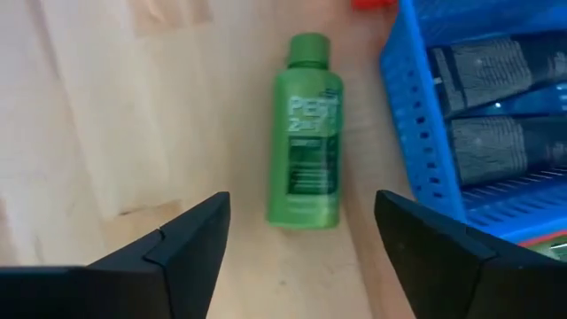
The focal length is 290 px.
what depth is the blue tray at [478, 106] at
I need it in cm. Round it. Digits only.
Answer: 16
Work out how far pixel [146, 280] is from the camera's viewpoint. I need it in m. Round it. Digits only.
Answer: 0.05
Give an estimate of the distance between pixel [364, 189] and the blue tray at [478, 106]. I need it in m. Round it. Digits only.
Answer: 0.08
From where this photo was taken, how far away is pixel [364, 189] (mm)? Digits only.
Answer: 169
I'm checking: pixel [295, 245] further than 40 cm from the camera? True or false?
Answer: false
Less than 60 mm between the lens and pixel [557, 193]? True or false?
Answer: false
